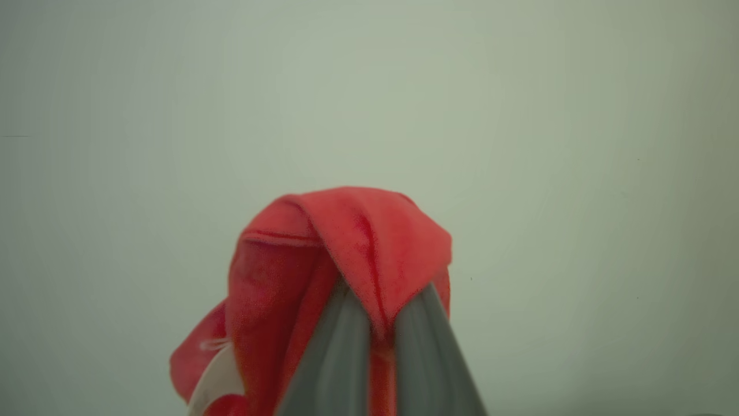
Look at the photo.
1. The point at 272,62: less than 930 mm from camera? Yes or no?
Yes
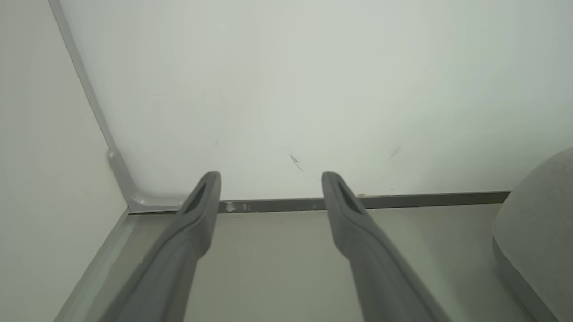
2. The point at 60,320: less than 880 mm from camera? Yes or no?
Yes
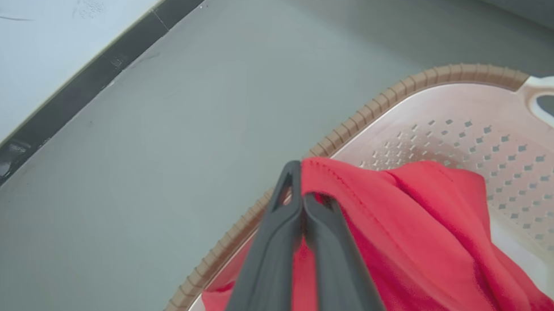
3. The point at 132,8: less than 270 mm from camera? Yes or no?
No
